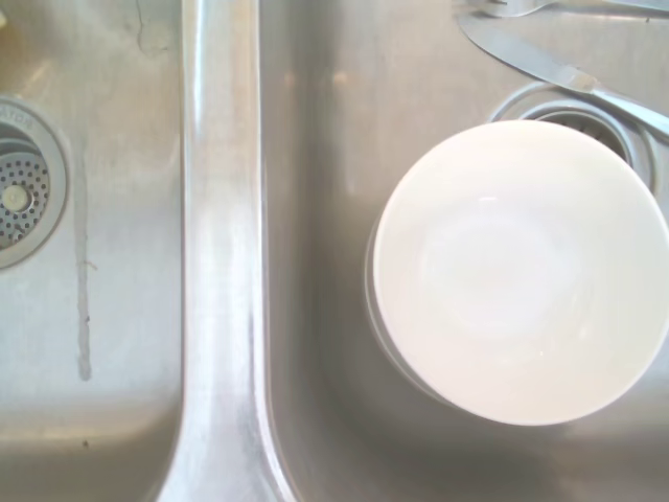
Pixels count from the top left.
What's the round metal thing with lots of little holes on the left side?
A sink drain strainer
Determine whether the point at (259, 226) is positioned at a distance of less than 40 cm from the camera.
yes
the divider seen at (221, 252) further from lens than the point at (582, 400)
no
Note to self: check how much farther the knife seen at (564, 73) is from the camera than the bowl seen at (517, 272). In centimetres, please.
It's 7.5 cm deeper.
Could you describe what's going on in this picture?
This is a view looking down into a stainless steel double sink. The right basin holds white dishware and some metal cutlery near the drain, while the left basin has a drain with a strainer and a few stains and bits of debris.
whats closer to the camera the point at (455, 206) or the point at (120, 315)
Closer: the point at (455, 206)
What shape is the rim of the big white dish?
Round
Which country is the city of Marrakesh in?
Marrakesh is in Morocco.
